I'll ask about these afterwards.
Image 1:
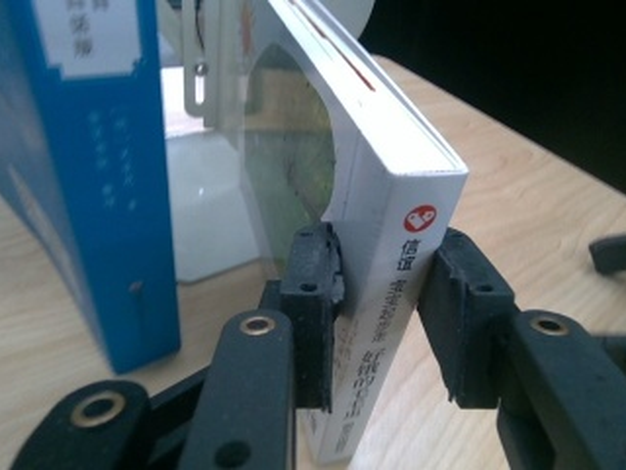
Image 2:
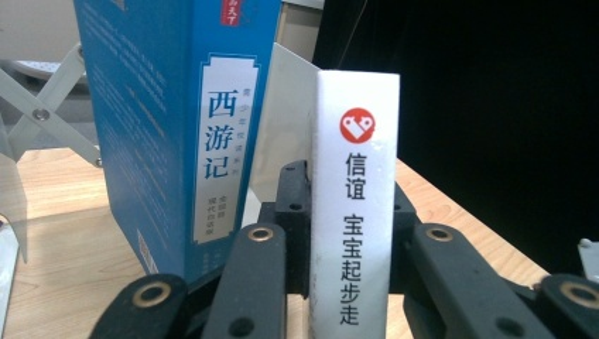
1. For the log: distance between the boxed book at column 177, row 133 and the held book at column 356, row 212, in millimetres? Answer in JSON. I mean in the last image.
{"estimate_mm": 75}
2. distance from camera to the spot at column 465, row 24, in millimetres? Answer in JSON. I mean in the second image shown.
{"estimate_mm": 952}
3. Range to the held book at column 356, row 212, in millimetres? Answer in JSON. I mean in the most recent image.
{"estimate_mm": 71}
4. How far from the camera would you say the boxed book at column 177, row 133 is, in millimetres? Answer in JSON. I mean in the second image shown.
{"estimate_mm": 112}
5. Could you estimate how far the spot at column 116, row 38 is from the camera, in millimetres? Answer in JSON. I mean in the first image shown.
{"estimate_mm": 96}
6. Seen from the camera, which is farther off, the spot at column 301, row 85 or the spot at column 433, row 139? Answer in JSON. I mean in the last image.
{"estimate": "spot at column 433, row 139"}
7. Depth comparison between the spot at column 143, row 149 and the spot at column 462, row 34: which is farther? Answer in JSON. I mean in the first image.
{"estimate": "spot at column 462, row 34"}
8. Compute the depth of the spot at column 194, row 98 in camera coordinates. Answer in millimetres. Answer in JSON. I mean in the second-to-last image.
{"estimate_mm": 304}
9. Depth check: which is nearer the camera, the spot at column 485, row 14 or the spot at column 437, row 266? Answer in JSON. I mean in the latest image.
{"estimate": "spot at column 437, row 266"}
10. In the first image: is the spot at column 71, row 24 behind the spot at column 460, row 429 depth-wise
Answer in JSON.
{"estimate": false}
